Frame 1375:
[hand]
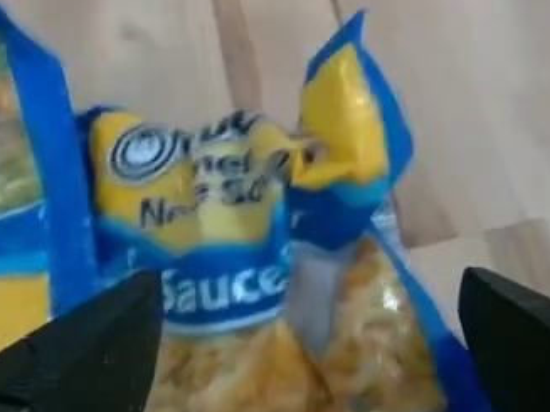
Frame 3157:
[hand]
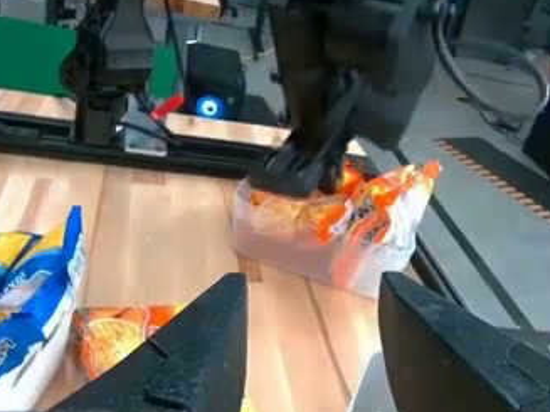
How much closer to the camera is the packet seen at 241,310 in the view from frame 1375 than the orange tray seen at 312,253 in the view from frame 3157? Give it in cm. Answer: 44 cm
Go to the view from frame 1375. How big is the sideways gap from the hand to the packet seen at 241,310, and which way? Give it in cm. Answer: 2 cm to the left
